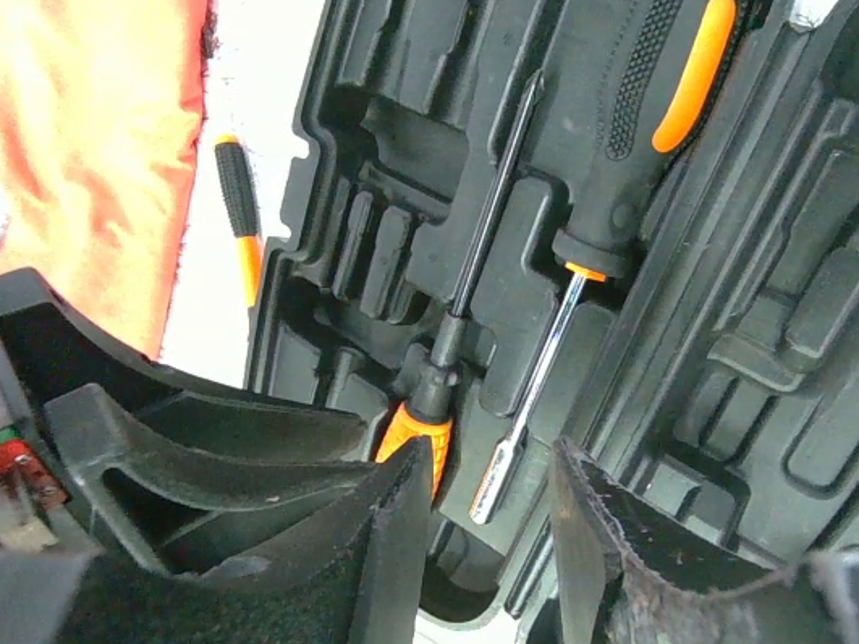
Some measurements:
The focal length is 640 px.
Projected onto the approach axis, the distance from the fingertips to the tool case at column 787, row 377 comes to 2.9 cm.
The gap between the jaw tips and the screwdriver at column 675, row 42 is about 11.4 cm.
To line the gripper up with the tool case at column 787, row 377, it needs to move 8.2 cm right.
